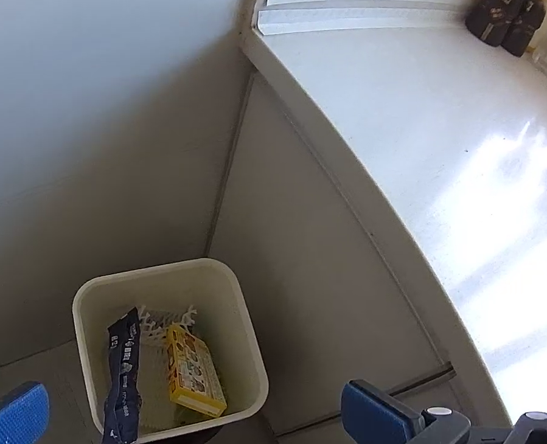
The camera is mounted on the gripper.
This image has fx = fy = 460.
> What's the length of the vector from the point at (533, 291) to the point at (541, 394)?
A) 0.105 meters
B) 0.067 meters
A
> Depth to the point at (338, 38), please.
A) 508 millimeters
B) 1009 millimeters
A
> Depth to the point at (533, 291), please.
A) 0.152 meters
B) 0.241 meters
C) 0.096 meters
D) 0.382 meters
D
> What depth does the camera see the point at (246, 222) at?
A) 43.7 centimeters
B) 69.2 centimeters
B
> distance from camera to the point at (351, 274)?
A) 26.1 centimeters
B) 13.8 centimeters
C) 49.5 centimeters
C
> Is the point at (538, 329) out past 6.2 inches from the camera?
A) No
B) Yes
B
